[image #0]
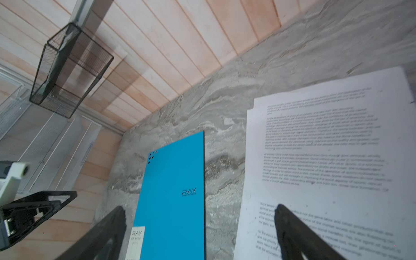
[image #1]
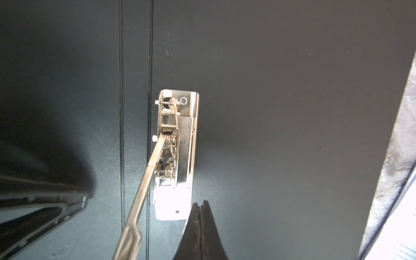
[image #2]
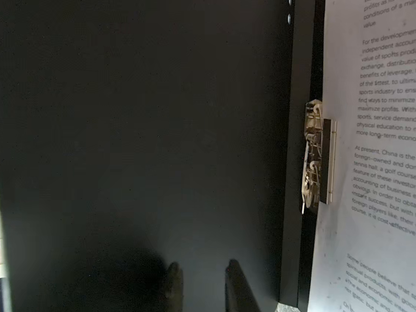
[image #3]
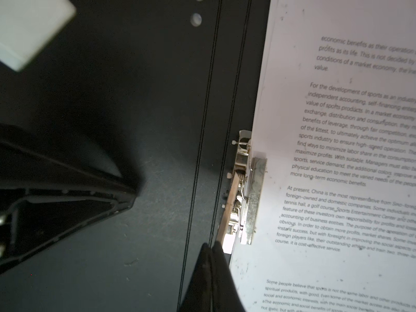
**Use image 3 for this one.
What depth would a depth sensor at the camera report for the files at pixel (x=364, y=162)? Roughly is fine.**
128 mm

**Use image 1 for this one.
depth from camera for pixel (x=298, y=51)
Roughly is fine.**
118 mm

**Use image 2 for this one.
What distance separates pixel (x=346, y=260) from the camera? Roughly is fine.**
212 mm

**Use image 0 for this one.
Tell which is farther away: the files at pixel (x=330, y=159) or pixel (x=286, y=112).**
pixel (x=286, y=112)

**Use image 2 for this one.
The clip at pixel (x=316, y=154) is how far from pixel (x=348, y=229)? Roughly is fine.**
61 mm

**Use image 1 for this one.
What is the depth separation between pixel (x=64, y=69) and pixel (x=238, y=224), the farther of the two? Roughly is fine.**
41 mm

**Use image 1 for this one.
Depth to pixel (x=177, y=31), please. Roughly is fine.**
102 mm

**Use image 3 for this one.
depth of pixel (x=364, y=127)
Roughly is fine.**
123 mm

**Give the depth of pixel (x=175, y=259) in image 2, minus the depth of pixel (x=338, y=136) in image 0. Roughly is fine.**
-136 mm

